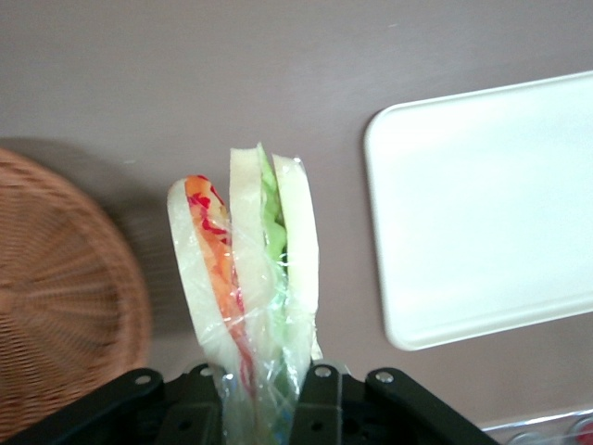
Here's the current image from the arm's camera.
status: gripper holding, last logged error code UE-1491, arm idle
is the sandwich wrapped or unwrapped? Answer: wrapped in clear film
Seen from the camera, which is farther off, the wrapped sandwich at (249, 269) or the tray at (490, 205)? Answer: the tray
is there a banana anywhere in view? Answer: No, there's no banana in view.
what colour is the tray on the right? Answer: white, slightly off-white
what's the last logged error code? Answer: The last logged error code is UE-1491.
